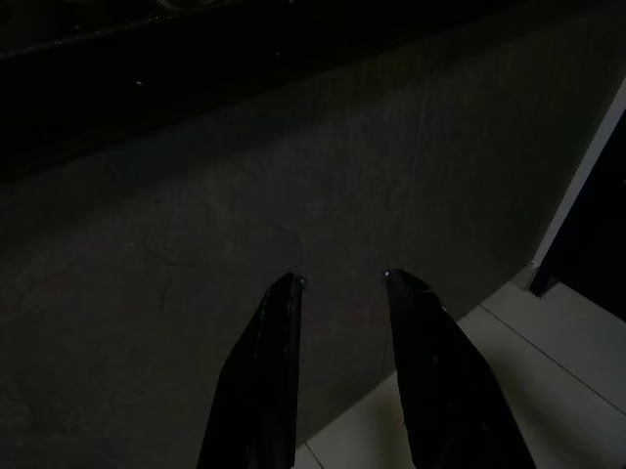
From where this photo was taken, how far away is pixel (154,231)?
Pixel (154,231) lies at roughly 28.5 cm from the camera.
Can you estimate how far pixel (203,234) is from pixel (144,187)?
Measured point to point, pixel (144,187) and pixel (203,234) are 6.6 cm apart.
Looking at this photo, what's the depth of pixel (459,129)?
Measured from the camera, pixel (459,129) is 46.0 cm away.
